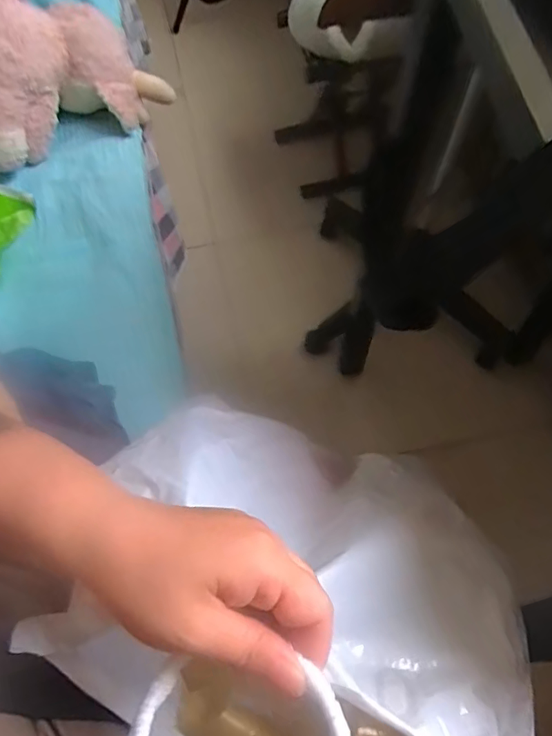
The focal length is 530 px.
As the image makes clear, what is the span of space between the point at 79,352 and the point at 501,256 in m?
0.747

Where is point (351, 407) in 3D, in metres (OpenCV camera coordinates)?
(0.164, 0.093, 1.167)

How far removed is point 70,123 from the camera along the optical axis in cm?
77.7

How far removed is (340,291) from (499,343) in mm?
353

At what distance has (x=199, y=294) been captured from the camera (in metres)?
1.287

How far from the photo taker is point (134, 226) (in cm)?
70.3

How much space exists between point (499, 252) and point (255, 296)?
54.4 cm

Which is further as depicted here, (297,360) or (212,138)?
(212,138)

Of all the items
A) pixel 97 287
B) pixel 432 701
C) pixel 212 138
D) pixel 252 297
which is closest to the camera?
pixel 432 701

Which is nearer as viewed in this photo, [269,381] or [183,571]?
[183,571]

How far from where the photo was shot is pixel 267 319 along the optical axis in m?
1.263

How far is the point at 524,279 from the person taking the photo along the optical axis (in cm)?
100.6

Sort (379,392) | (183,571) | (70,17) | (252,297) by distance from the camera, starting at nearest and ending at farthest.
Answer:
1. (183,571)
2. (70,17)
3. (379,392)
4. (252,297)

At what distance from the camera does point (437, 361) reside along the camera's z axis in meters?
1.120

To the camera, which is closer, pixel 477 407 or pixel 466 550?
pixel 466 550

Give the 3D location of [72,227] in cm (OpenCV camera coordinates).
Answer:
(-26.6, -17.9, 69.3)

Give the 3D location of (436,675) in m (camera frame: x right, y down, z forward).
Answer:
(0.085, 0.163, 0.268)

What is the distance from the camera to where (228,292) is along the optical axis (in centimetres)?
129.8

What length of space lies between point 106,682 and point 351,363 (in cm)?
87.6

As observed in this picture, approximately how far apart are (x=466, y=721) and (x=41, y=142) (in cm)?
79.9

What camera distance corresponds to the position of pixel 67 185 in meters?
0.729

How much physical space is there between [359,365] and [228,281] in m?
0.412

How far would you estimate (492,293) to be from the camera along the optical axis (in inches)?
40.74
